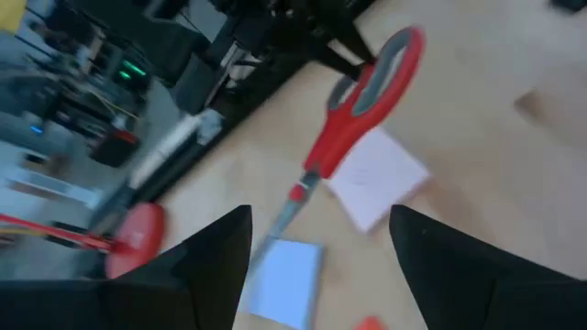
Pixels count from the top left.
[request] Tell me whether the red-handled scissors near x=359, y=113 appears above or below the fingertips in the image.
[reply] Above.
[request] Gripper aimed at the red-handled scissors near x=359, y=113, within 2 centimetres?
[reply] No.
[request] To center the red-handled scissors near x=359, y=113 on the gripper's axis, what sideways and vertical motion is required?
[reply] 0.9 inches right / 1.1 inches up.
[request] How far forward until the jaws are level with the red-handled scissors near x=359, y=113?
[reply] 2.4 inches.
